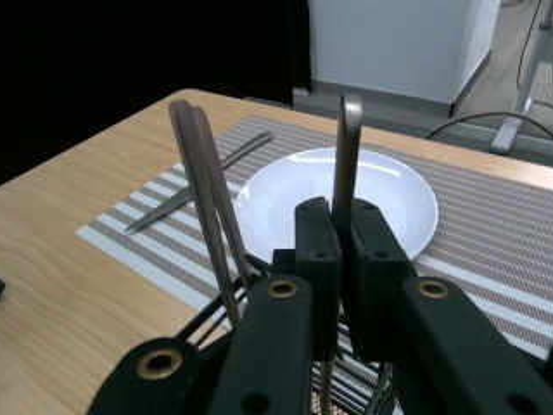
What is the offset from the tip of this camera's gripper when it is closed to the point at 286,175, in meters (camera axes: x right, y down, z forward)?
(-0.005, -0.045, 0.321)

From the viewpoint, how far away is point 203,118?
171mm

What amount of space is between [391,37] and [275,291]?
1888mm

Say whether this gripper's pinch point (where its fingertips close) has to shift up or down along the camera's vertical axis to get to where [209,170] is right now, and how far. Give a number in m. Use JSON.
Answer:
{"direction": "up", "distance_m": 0.025}

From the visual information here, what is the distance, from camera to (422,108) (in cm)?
178.9

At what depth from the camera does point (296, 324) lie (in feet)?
0.203

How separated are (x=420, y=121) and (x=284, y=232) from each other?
163.9 centimetres

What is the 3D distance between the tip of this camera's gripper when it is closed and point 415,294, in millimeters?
45

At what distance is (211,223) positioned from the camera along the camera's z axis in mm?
164

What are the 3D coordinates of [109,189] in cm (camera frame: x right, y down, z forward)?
(-20.4, -2.2, 47.4)

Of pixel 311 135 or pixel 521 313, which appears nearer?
pixel 521 313

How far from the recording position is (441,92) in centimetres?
170.1

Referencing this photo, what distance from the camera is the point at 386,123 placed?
1821mm

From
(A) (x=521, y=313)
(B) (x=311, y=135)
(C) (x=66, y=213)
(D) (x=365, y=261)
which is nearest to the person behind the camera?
(D) (x=365, y=261)

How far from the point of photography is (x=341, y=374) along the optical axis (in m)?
0.260

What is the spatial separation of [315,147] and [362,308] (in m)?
0.424

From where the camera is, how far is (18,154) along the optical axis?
110.0 centimetres

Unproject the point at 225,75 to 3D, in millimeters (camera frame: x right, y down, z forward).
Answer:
(-225, -593, 1700)

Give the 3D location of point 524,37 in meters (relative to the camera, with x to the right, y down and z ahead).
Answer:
(1.706, -1.172, 2.455)

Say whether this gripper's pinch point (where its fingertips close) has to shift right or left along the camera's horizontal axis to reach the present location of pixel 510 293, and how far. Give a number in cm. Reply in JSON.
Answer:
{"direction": "right", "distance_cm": 17.2}

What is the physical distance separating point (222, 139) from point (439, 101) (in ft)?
4.993

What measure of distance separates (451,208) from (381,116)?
1609 mm

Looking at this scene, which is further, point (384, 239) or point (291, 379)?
point (384, 239)

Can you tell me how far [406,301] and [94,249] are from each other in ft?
1.265

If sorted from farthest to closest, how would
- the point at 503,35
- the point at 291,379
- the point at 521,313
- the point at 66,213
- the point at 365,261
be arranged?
the point at 503,35
the point at 66,213
the point at 521,313
the point at 365,261
the point at 291,379

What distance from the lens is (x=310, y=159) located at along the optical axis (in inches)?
17.55

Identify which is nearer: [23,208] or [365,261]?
[365,261]
